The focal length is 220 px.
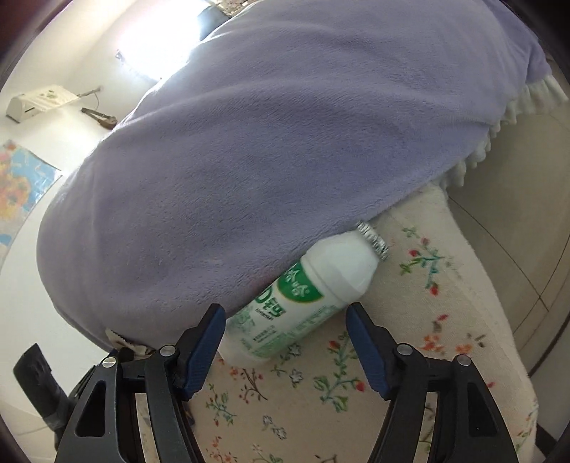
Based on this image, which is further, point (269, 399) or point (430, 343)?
point (269, 399)

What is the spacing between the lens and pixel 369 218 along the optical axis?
128mm

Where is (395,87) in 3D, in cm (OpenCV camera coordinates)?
(6.9, -10.4, 9.8)

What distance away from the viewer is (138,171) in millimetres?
116

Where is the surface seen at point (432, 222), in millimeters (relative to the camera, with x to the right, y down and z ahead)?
(88, -17, 111)

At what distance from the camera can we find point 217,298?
13.1 cm

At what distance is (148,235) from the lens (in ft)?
0.405

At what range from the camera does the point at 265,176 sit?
4.60 inches

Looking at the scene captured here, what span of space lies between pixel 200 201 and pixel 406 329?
0.136 metres

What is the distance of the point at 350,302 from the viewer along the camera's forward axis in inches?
4.24

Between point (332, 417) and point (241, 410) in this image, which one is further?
point (241, 410)

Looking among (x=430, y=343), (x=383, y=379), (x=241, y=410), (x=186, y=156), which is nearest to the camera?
(x=383, y=379)

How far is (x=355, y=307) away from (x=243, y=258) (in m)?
0.069

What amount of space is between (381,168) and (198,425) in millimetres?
277

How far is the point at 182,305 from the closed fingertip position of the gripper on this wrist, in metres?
0.071

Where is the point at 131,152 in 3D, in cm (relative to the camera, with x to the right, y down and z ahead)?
(-11.1, -7.0, 11.6)

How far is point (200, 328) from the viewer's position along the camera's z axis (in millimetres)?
90

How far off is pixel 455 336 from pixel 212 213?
15.0 cm

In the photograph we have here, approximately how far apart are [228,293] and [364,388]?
9.9 cm

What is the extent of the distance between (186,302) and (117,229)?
7.4cm

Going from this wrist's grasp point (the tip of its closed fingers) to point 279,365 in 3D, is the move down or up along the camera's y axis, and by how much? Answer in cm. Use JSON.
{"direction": "down", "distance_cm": 4.2}

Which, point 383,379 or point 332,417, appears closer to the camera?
point 383,379

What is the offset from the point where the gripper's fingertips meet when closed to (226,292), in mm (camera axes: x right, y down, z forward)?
(-38, -11, 1)

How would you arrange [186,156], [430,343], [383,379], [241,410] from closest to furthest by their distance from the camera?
[383,379], [430,343], [186,156], [241,410]

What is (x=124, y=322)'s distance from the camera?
142mm

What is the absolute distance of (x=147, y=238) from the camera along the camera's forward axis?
0.406 feet

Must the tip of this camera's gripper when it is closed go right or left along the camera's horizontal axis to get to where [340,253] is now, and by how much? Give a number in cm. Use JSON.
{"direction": "right", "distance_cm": 2.4}
